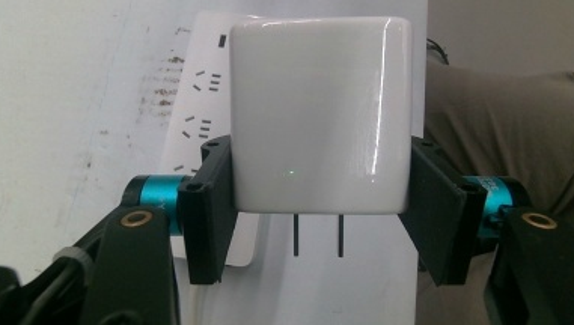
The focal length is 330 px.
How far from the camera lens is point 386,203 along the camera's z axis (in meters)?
0.094

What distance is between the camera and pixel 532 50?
1044 mm

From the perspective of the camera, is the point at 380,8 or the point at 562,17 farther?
the point at 562,17

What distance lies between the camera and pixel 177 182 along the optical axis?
3.51 inches

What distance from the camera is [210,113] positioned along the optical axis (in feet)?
0.886

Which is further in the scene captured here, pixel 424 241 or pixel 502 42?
pixel 502 42

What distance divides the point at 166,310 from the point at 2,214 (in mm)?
327

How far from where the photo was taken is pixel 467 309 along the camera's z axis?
381 millimetres

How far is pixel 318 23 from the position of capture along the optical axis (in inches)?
3.47

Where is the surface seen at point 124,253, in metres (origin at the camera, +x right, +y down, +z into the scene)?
(-0.030, 0.017, 0.061)

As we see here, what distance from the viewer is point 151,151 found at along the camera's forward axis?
293 millimetres

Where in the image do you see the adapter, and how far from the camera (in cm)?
(318, 115), 9.2 cm

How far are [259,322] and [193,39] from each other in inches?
9.62

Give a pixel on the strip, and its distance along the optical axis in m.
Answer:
(195, 119), 0.269 m

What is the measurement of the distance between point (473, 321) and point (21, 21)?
58.2cm

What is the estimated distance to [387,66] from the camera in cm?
8.9

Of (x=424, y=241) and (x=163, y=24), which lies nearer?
(x=424, y=241)

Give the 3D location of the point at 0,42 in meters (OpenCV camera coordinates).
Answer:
(-0.285, -0.119, 0.322)

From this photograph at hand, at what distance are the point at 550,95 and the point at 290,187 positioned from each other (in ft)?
1.525
